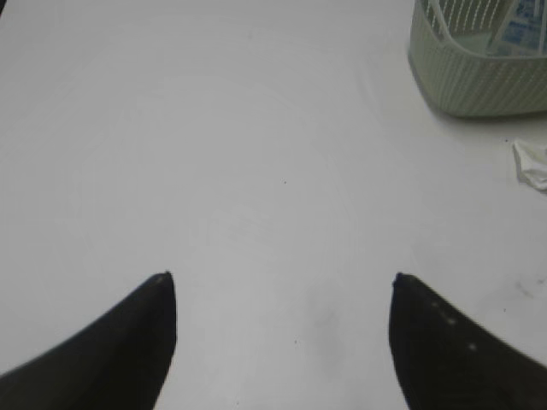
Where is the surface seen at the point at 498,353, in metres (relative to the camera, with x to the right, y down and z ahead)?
(0.042, 0.030, 0.079)

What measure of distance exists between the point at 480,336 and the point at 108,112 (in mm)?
430

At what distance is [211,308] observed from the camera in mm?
335

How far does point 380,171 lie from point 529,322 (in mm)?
170

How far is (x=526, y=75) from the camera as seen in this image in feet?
1.190

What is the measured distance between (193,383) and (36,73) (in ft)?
1.232

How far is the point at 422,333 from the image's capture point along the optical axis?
0.314ft

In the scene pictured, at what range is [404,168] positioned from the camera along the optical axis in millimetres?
400

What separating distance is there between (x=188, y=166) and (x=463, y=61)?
0.261 m

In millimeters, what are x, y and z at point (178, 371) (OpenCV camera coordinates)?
(-70, 133, 312)

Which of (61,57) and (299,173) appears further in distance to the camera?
(61,57)

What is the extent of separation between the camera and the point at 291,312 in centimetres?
33.3

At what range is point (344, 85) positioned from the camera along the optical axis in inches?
18.07

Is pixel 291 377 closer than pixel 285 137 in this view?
Yes

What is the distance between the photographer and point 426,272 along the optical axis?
1.145 ft

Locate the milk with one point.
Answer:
(521, 31)

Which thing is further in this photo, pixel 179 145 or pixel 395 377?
pixel 179 145

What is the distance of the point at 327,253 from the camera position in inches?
14.06
